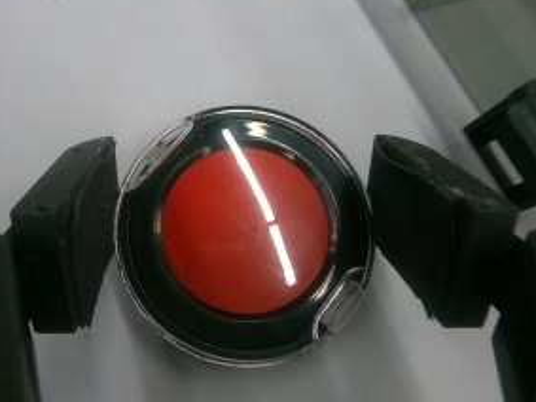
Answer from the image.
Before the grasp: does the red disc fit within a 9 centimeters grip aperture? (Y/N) Y
